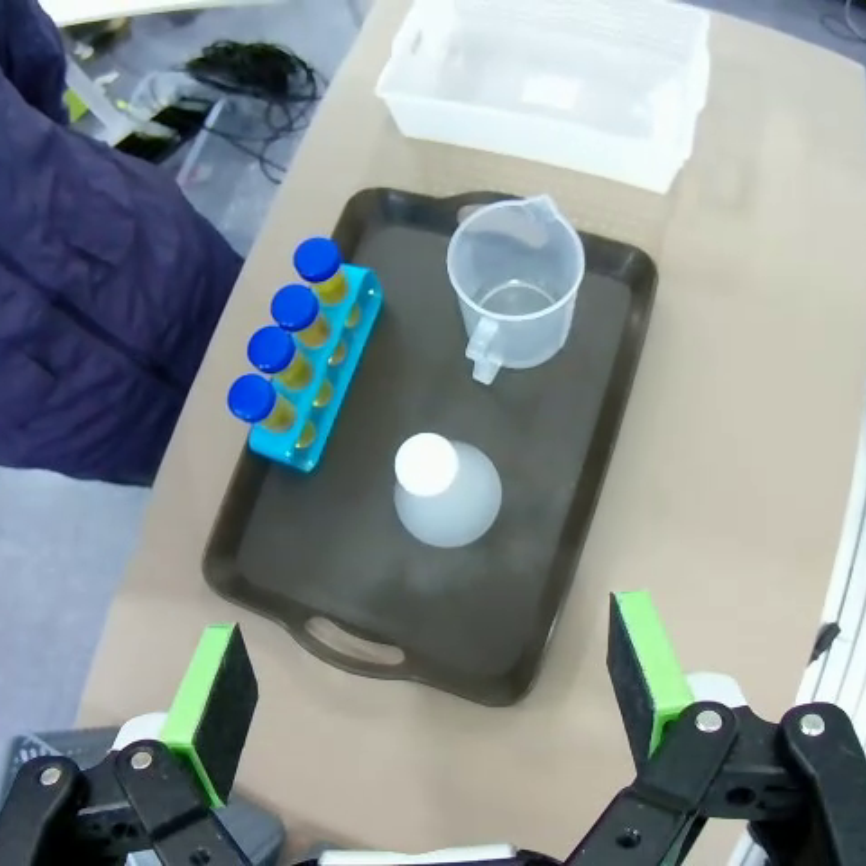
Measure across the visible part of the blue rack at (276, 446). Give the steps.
Real size ≈ 16.9 cm
Opposite edges: (279, 460), (357, 268)
Apparent size = √((357 - 279)² + (460 - 268)²) = 207 px
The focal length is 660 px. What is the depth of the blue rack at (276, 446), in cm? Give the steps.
Depth = focal length × real size / apparent size = 660 × 16.9 / 207 = 53.9 cm
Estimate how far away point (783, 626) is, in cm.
44.0
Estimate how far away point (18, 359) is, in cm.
51.4
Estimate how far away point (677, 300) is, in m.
0.518
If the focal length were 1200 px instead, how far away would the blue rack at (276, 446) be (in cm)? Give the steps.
Depth = focal length × real size / apparent size = 1200 × 16.9 / 207 = 98.0 cm
